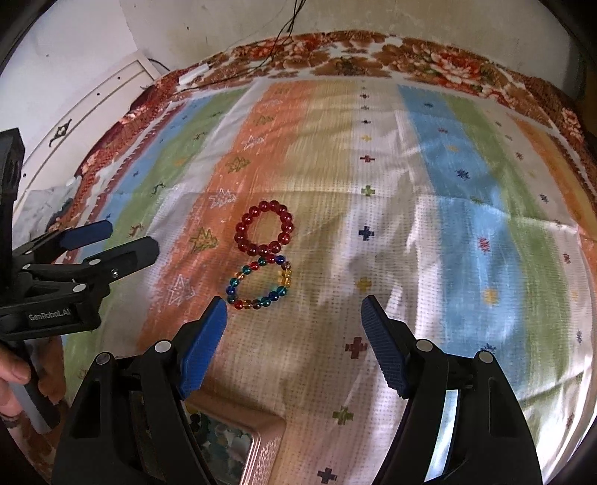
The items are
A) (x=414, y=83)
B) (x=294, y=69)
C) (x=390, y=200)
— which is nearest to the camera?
(x=390, y=200)

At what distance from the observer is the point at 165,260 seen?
0.829 feet

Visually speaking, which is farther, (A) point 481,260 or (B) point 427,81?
(B) point 427,81

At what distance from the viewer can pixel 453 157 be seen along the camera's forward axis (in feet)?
0.869

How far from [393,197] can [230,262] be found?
0.642 feet

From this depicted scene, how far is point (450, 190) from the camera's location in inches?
9.09

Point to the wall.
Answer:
(223, 26)

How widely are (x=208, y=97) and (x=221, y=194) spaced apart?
0.461 m

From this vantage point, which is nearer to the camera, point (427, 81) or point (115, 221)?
point (115, 221)

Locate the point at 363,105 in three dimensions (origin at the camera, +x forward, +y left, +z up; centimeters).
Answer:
(36.8, -12.7, 26.6)

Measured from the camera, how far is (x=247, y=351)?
0.609 ft

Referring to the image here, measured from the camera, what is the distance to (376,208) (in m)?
0.240

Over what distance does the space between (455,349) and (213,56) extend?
119.7cm

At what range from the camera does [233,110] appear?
1.447ft

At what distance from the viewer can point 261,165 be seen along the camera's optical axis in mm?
315

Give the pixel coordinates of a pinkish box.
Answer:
(261, 448)

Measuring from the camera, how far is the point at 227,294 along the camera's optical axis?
0.723 feet

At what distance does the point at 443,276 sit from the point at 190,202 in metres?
0.330

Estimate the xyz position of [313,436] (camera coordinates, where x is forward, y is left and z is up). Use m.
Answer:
(0.133, -0.013, -0.151)
